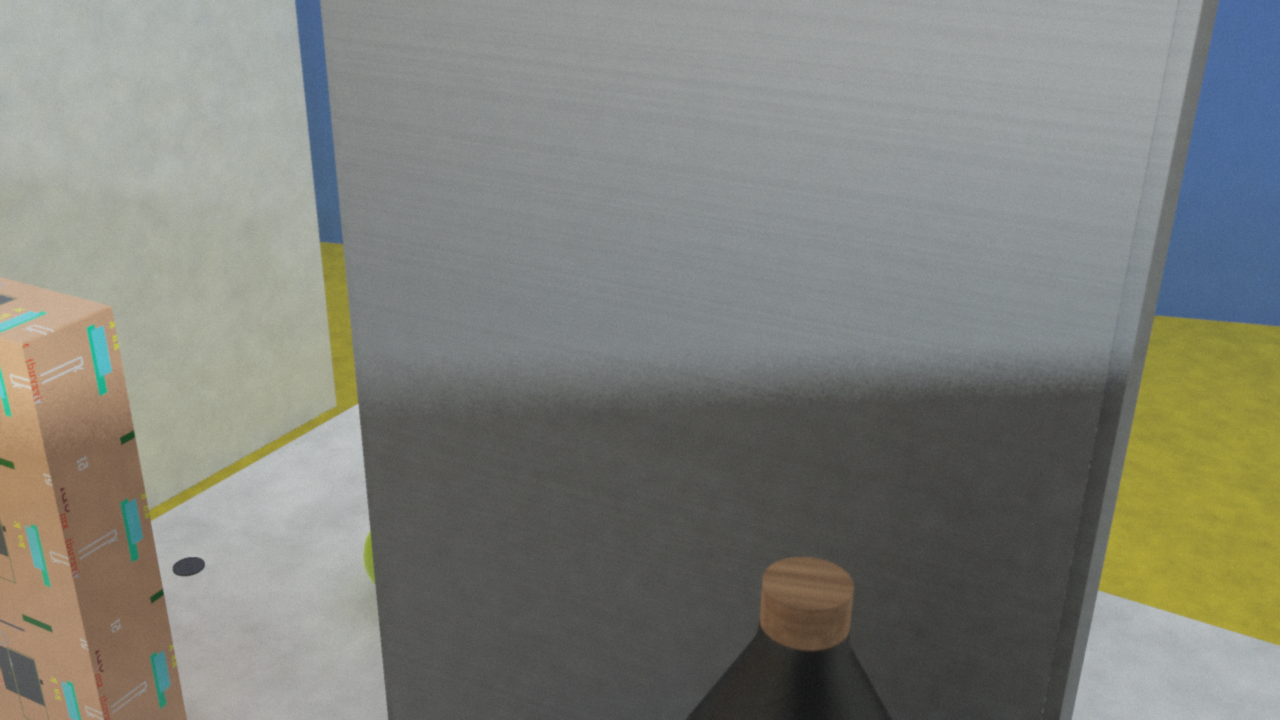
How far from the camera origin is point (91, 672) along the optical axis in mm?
660

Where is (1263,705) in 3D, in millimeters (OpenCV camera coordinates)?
(411, 227, 824)

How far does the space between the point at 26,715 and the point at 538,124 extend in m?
0.475

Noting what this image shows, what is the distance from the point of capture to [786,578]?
1.360 ft

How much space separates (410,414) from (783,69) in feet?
0.832

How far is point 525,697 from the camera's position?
63.7 centimetres

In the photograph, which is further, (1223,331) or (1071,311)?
(1223,331)

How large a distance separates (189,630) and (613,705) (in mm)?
407

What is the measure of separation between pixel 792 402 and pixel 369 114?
21.9 centimetres

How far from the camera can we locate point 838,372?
48.8 centimetres

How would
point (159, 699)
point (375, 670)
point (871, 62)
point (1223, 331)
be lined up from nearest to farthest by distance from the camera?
point (871, 62)
point (159, 699)
point (375, 670)
point (1223, 331)

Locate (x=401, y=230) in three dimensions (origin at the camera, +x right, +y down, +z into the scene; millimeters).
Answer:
(-106, -57, 556)

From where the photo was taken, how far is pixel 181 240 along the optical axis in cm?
259.3

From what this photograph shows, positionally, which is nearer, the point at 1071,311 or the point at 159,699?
the point at 1071,311

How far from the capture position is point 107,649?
0.665m

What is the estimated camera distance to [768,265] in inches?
19.02

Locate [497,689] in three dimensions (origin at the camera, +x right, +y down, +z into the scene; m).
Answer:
(-0.073, 0.170, 0.644)

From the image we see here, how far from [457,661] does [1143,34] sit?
443 mm

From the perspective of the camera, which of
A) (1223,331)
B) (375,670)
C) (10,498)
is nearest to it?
(10,498)

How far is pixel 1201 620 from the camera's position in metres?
2.385

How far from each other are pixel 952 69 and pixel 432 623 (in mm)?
387

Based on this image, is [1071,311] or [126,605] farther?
[126,605]

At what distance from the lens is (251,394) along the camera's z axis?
2.868 m
